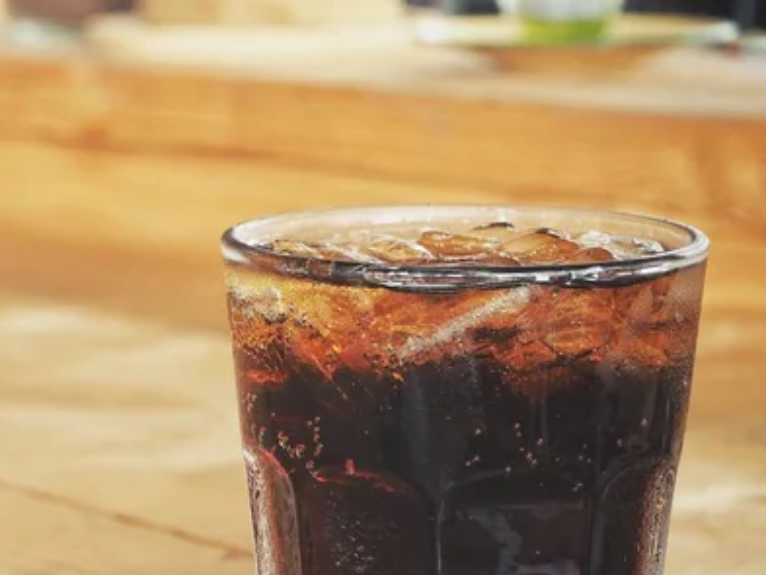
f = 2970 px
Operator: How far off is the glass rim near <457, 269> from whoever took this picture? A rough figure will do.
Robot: roughly 52 centimeters
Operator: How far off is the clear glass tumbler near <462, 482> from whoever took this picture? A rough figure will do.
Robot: roughly 53 centimeters
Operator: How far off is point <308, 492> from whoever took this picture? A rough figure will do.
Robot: roughly 55 centimeters
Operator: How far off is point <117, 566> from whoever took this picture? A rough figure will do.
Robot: roughly 68 centimeters
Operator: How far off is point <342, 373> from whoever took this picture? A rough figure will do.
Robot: roughly 54 centimeters
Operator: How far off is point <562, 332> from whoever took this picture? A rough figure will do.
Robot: roughly 52 centimeters
